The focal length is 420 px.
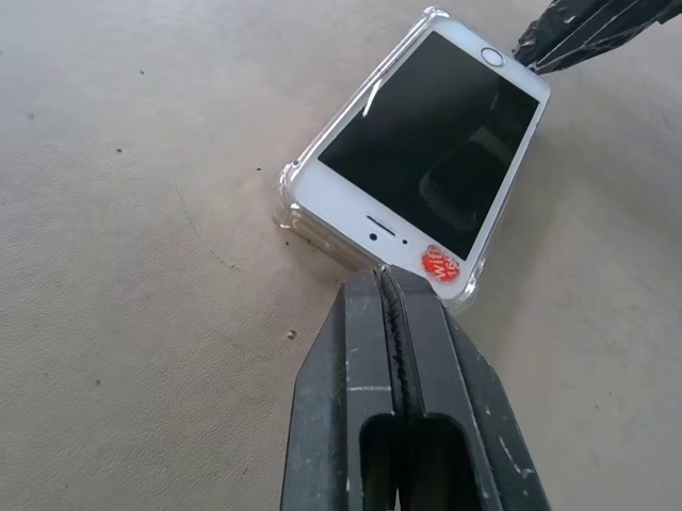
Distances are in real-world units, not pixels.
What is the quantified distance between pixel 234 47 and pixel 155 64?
0.027 metres

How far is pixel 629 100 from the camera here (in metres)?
0.205

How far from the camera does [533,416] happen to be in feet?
0.353

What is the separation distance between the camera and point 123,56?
0.118m

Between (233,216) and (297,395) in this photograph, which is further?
(233,216)

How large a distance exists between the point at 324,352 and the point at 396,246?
0.050 m

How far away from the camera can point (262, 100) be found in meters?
0.129

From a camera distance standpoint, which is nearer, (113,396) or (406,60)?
(113,396)

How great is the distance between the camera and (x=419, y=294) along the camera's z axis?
77 mm

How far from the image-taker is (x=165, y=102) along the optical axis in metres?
0.116

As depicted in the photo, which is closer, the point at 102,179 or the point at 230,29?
the point at 102,179

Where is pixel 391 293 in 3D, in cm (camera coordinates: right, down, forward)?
(1.0, 0.7, 8.3)

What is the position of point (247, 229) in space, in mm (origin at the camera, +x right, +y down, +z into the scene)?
(-24, -7, 109)

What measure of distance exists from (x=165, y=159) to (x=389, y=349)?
79mm

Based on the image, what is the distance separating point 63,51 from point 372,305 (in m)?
0.109

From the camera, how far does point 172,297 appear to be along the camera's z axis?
0.094 m

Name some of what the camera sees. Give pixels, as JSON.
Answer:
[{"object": "clear plastic phone case", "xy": [467, 298]}]

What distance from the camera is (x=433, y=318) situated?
0.069 meters
